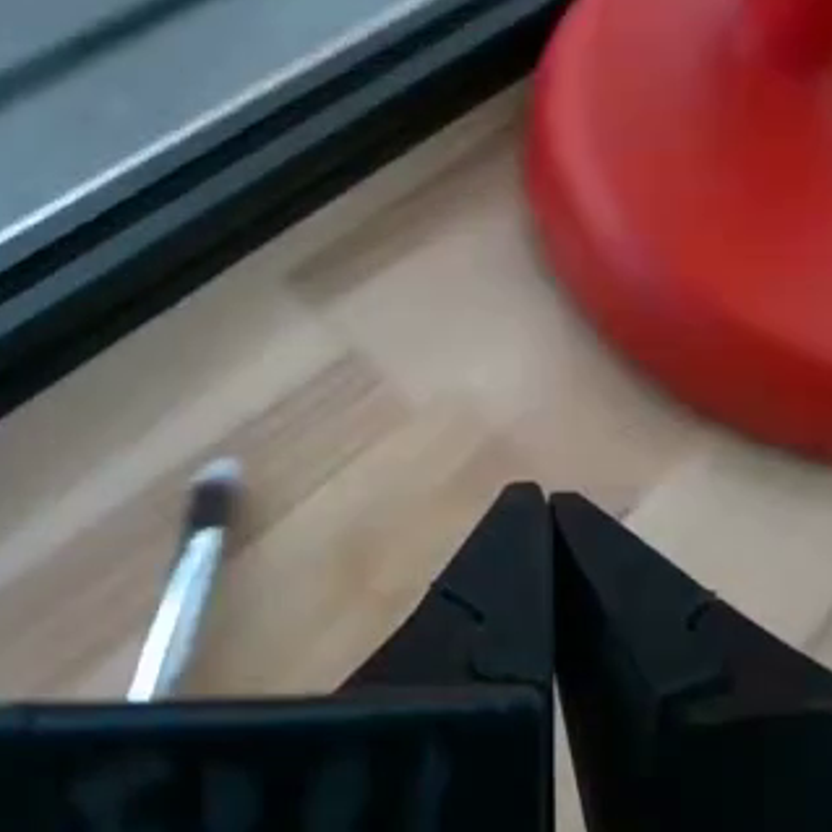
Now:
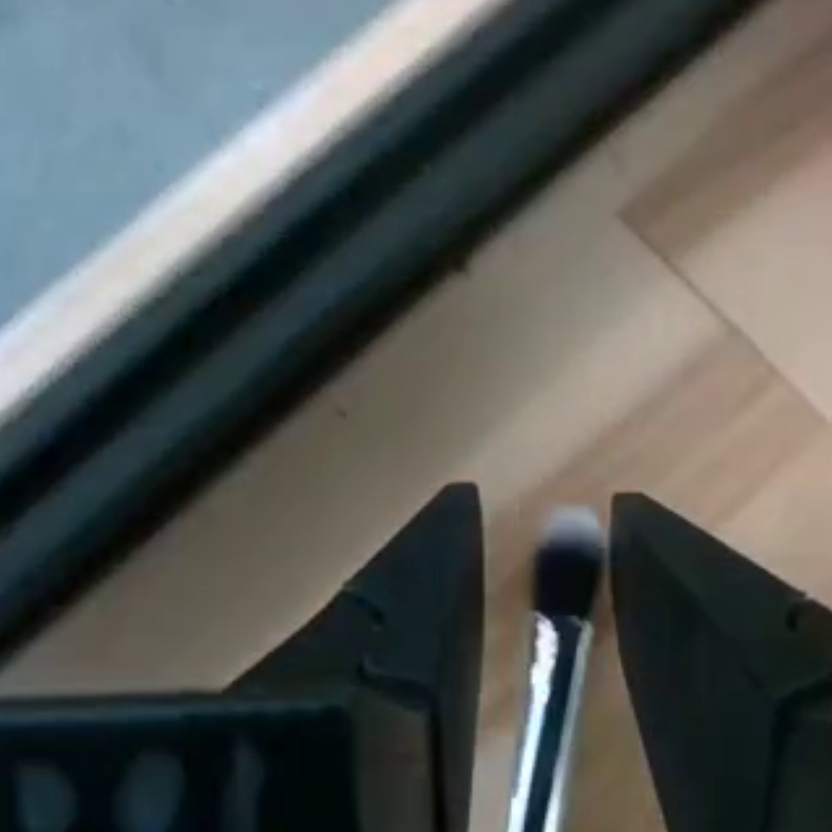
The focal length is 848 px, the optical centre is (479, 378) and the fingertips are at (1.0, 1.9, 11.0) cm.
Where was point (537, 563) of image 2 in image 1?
[195, 493]
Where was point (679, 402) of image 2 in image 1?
[308, 399]
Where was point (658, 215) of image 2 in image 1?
[311, 278]
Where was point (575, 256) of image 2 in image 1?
[246, 305]
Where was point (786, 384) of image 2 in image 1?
[384, 389]
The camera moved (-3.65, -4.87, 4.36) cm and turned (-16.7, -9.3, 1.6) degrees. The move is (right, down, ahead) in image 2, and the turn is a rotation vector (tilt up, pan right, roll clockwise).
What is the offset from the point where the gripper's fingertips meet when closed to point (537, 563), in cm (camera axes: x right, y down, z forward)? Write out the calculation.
Same point in image 1: (195, 493)
Lens distortion: small
With the camera's turn undone = (195, 493) rotated by (16.7, 9.3, -1.6) degrees = (342, 250)
Shift in y = 250 - 563 = -313 px
Pixels from centre = 250 - 378 = -128 px
Depth = (focal length * move down - pixels from centre * move ahead) / shift = (848 * (-4.87) - (-128) * 4.36) / (-313) = (-4129.76 - (-558.08)) / (-313) = -3571.68 / (-313) = 11.4 cm
Right of the camera = (x - centre x) * depth / focal length = (537 - 479) * 11.4 / 848 = 0.8 cm
Down from the camera = (y - centre y) * depth / focal length = (563 - 378) * 11.4 / 848 = 2.5 cm
From the fingertips = (right, down, depth) - fingertips = (0.8, 2.5, 11.4) - (1.0, 1.9, 11.0) = (-0.2, 0.6, 0.4) cm
Between the fingers? yes
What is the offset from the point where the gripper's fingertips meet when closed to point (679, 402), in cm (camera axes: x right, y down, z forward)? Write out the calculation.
Same point in image 1: (308, 399)
Lens distortion: small
With the camera's turn undone = (308, 399) rotated by (16.7, 9.3, -1.6) degrees = (442, 151)
Shift in y = 151 - 402 = -251 px
Pixels from centre = 151 - 378 = -227 px
Depth = (focal length * move down - pixels from centre * move ahead) / shift = (848 * (-4.87) - (-227) * 4.36) / (-251) = (-4129.76 - (-989.72)) / (-251) = -3140.04 / (-251) = 12.5 cm
Right of the camera = (x - centre x) * depth / focal length = (679 - 479) * 12.5 / 848 = 2.9 cm
Down from the camera = (y - centre y) * depth / focal length = (402 - 378) * 12.5 / 848 = 0.4 cm
From the fingertips = (right, down, depth) - fingertips = (2.9, 0.4, 12.5) - (1.0, 1.9, 11.0) = (1.9, -1.5, 1.5) cm
Between the fingers? no
